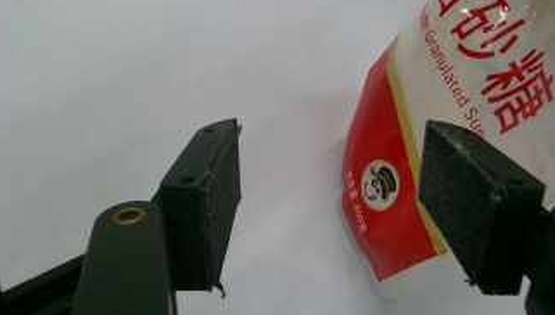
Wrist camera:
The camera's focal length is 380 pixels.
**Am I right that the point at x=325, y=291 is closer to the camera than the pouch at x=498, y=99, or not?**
nope

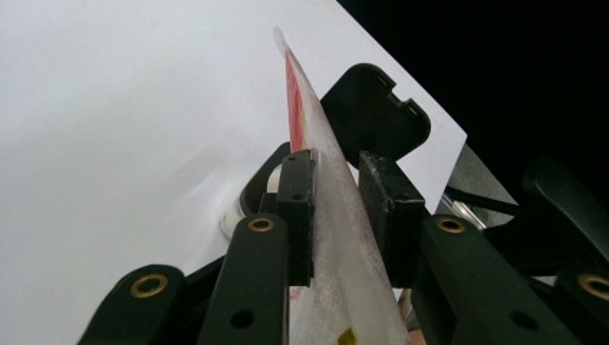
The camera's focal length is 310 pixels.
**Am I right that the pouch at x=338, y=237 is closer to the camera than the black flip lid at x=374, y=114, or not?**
yep

